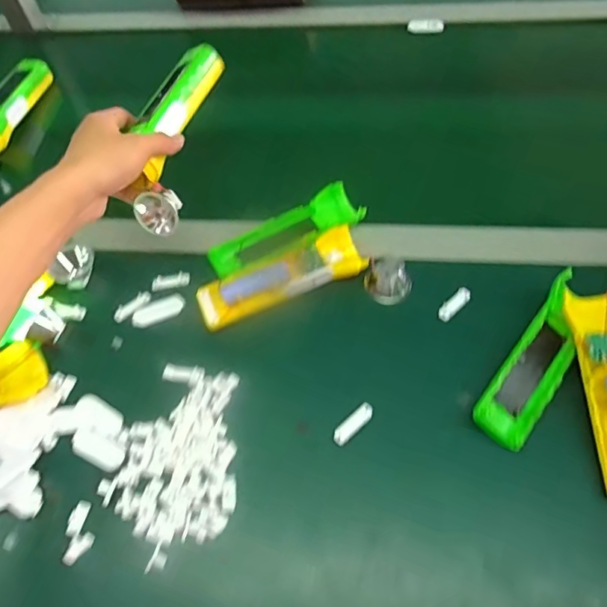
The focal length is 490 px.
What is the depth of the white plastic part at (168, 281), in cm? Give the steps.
Opposite edges: (151, 284), (190, 277)
True size ≈ 4.0 cm
Size in pixels = √((190 - 151)² + (284 - 277)²) = 40 px
Depth = focal length × true size / size in pixels = 490 × 4.0 / 40 = 49.0 cm
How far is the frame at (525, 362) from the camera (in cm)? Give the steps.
Opposite edges: (572, 270), (475, 425)
True size ≈ 14.9 cm
Size in pixels = √((572 - 475)² + (425 - 270)²) = 183 px
Depth = focal length × true size / size in pixels = 490 × 14.9 / 183 = 39.9 cm
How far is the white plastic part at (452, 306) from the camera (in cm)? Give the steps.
Opposite edges: (439, 319), (469, 289)
True size ≈ 3.9 cm
Size in pixels = √((469 - 439)² + (319 - 289)²) = 42 px
Depth = focal length × true size / size in pixels = 490 × 3.9 / 42 = 45.5 cm
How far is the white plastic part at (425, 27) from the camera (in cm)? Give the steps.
Opposite edges: (406, 26), (444, 26)
True size ≈ 5.6 cm
Size in pixels = 444 - 406 = 38 px
Depth = focal length × true size / size in pixels = 490 × 5.6 / 38 = 72.2 cm
